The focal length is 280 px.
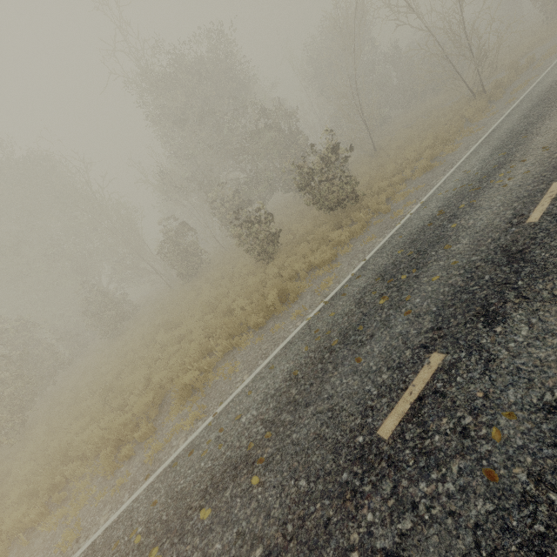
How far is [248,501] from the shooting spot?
4.00 meters

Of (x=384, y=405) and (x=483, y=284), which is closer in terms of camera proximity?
(x=384, y=405)

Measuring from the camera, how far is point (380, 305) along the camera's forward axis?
5.95m

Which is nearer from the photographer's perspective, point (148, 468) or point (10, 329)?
point (148, 468)

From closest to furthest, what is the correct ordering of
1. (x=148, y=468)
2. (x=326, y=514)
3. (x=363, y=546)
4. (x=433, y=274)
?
(x=363, y=546) → (x=326, y=514) → (x=433, y=274) → (x=148, y=468)

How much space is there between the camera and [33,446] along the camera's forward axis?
11.0 m

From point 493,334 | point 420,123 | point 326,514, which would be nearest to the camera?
point 326,514

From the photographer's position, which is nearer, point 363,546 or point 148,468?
point 363,546

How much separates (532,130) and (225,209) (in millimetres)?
14752

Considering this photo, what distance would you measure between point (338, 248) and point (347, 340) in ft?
18.4

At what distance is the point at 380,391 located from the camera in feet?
13.8

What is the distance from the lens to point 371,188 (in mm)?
14062

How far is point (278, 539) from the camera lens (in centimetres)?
337

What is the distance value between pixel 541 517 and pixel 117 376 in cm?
1508

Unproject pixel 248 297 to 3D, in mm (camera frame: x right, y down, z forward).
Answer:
(-1239, 772, 11492)

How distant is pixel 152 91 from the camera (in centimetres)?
1759

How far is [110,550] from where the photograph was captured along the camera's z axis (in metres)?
4.80

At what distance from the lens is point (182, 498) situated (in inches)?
189

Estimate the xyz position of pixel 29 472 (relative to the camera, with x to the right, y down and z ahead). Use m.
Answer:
(-8.55, 6.64, 9.55)

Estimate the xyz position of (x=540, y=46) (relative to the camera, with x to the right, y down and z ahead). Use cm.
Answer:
(1856, -1646, 1977)

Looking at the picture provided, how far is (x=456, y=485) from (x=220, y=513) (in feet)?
10.6

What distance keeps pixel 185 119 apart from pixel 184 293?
36.5ft

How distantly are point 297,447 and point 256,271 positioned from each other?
947 centimetres
